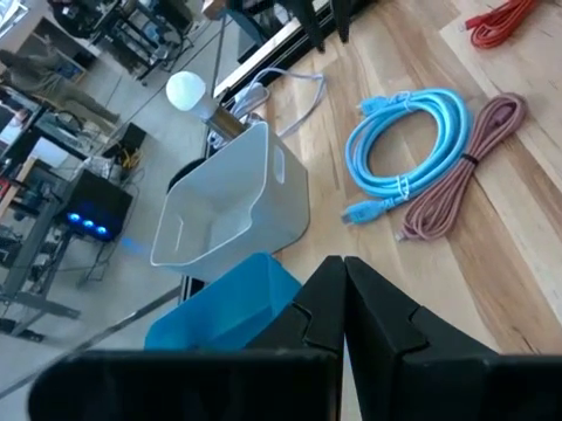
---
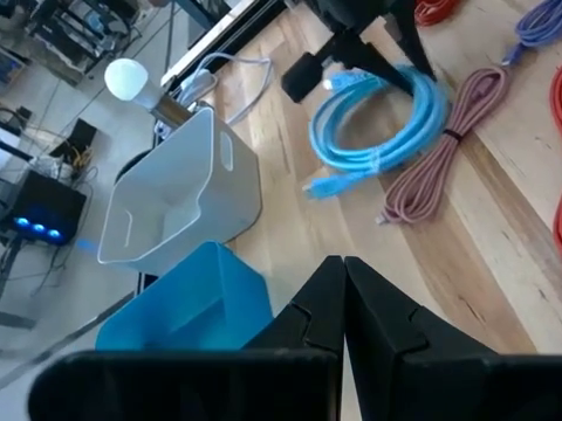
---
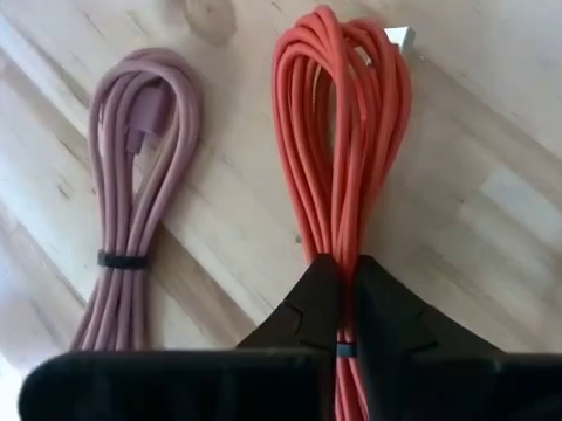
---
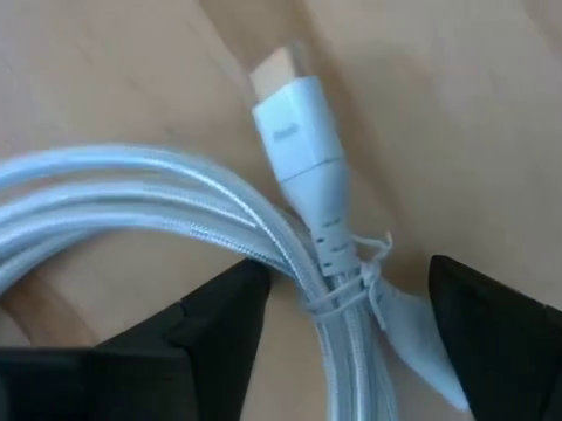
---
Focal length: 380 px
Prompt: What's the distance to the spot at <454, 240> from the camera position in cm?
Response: 10.9 centimetres

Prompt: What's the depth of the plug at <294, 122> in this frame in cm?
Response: 8.7 centimetres

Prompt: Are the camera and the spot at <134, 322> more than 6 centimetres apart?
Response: Yes

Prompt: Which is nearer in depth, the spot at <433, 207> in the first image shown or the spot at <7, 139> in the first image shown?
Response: The spot at <433, 207> in the first image shown

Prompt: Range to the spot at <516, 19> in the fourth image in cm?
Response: 11.1 centimetres

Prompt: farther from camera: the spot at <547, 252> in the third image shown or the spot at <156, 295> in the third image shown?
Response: The spot at <156, 295> in the third image shown

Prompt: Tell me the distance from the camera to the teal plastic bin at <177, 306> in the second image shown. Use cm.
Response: 41.0 centimetres

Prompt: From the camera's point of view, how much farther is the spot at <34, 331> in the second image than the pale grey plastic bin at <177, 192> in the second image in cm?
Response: 242.7 centimetres

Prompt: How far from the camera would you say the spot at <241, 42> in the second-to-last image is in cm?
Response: 13.0 centimetres

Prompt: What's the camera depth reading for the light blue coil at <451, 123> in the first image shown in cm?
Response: 34.3 centimetres

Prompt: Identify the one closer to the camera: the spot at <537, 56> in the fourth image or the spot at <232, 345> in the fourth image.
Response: The spot at <232, 345> in the fourth image

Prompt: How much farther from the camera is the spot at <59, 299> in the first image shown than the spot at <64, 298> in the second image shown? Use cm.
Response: 48.6 centimetres

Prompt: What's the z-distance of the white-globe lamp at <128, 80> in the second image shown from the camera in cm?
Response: 56.0 centimetres

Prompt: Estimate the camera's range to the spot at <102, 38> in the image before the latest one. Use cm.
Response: 14.9 centimetres

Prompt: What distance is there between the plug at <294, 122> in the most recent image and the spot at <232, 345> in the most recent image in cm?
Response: 5.1 centimetres

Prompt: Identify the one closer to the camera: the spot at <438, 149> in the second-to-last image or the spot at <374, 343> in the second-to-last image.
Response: The spot at <374, 343> in the second-to-last image

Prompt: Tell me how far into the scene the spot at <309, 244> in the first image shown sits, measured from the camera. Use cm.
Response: 42.3 centimetres

